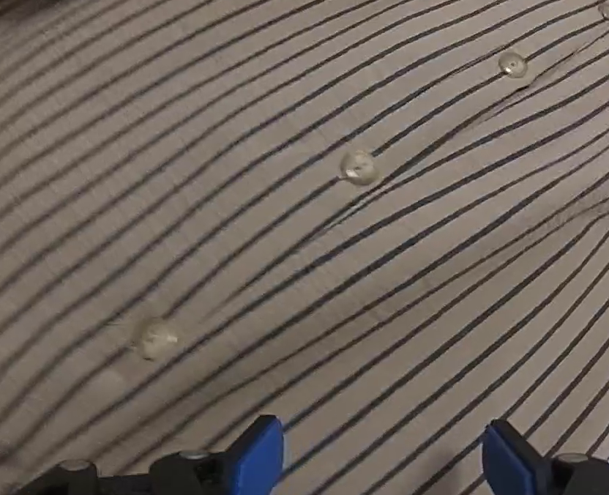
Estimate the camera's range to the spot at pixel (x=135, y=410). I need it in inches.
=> It's about 6.9 inches away.
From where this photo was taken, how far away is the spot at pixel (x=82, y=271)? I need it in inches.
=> Estimated at 7.4 inches.
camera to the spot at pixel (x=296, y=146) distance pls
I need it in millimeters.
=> Somewhere near 214 millimeters.
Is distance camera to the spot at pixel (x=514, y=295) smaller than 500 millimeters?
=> yes
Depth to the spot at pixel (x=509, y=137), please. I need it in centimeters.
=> About 23.2 centimeters from the camera.
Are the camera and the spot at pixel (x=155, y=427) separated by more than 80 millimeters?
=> yes
